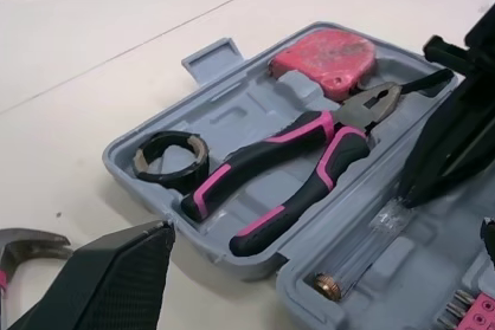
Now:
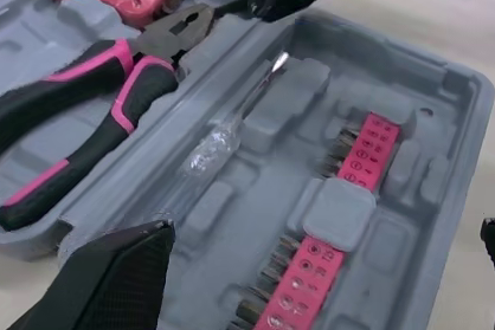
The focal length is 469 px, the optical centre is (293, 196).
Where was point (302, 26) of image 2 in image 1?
hidden
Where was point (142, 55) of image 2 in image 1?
[341, 124]
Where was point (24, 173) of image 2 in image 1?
[246, 212]
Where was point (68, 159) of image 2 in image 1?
[283, 205]
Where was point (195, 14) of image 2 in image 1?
[386, 91]
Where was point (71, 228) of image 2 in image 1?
[286, 261]
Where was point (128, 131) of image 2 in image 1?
[329, 187]
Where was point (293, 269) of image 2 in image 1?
[467, 320]
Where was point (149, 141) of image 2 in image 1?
[347, 197]
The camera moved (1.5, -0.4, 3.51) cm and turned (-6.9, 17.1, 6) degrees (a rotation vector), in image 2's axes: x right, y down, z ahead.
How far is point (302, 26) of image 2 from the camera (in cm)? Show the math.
Match in image 1: hidden, so can't triangulate
Depth ≈ 25.8 cm
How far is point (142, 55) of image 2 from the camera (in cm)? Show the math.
Match in image 1: (341, 124)
Lens distortion: small
With the camera's turn undone = (341, 124) rotated by (6.9, -17.1, -6) degrees = (188, 65)
Shift in x = 188 − 142 = 46 px
Pixels from centre = 188 − 293 = -105 px
Depth = (focal length × move right − pixels from centre × move ahead) ÷ shift = (469 × 1.5 − (-105) × 3.51) ÷ 46 = (703.5 − (-368.55)) ÷ 46 = 1072.05 ÷ 46 = 23.3 cm
